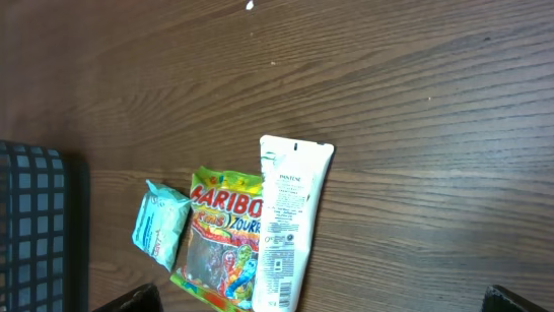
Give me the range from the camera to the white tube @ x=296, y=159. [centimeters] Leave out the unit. 34.5
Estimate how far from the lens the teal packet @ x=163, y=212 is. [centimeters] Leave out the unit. 44.2
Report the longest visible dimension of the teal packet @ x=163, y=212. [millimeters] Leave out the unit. 102
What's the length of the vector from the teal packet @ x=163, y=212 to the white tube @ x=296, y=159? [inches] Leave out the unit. 8.6
